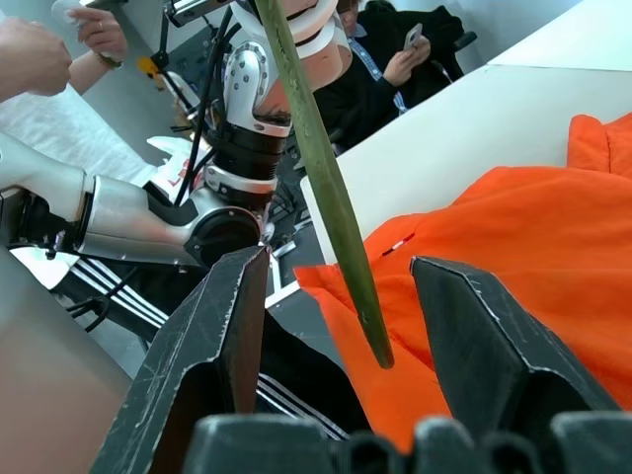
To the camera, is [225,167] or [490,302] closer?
[490,302]

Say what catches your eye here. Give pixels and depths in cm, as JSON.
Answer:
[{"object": "shorts", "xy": [514, 227], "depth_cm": 30.4}]

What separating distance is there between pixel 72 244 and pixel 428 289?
0.30 metres

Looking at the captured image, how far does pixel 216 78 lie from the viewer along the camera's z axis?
30.3 centimetres

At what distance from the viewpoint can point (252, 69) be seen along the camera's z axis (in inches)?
11.01

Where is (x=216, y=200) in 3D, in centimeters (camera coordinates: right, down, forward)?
(-8.2, -3.1, 34.2)

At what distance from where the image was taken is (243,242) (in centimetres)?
36.0

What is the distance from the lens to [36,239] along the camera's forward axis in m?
0.29

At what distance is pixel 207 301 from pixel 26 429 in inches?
6.98

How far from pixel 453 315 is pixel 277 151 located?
0.864 feet

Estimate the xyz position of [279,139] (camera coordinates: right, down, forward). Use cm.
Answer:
(-2.5, -7.8, 31.5)

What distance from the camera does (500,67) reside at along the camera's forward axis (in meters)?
0.65

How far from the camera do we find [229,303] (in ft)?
0.22

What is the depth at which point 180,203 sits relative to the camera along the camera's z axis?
34.6 cm

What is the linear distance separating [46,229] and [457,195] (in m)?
0.38

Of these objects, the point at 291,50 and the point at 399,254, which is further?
the point at 399,254

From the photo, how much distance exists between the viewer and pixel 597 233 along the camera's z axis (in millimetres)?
255

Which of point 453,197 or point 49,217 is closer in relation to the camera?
point 49,217
